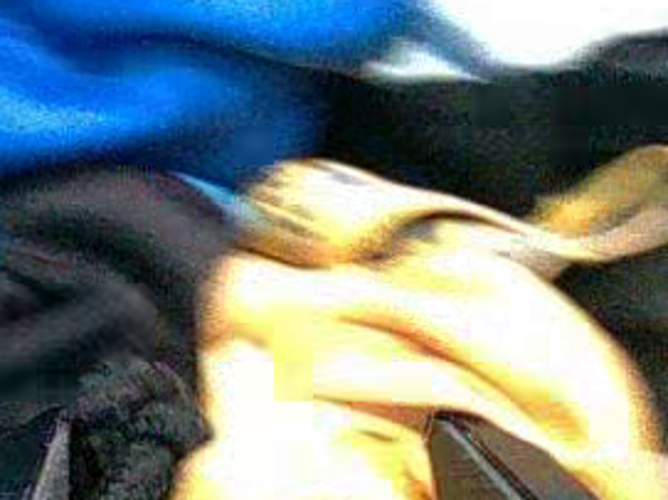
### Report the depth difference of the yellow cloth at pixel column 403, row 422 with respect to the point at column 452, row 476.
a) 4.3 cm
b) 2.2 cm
b

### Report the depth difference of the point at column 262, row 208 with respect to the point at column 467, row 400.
2.2 cm

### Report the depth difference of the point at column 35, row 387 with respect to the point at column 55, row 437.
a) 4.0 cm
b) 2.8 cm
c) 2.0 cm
a

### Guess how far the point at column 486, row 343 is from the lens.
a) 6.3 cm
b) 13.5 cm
b

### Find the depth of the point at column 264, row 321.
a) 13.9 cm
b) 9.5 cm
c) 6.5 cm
a

